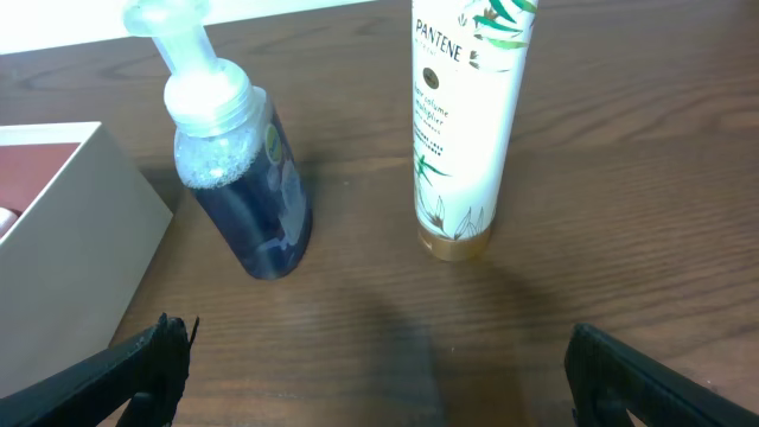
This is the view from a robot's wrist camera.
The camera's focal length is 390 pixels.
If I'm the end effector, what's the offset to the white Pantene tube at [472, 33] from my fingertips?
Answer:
In the tool frame, the white Pantene tube at [472, 33] is offset from the fingertips by 3.4 cm to the right, 7.2 cm up and 8.0 cm forward.
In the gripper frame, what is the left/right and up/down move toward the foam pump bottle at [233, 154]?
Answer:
Aligning the claw with the foam pump bottle at [233, 154] in the gripper's frame takes 7.1 cm to the left and 1.8 cm up.
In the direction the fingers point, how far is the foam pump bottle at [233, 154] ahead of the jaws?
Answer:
Along where the gripper points, the separation between its tips and the foam pump bottle at [233, 154] is 11.1 cm.
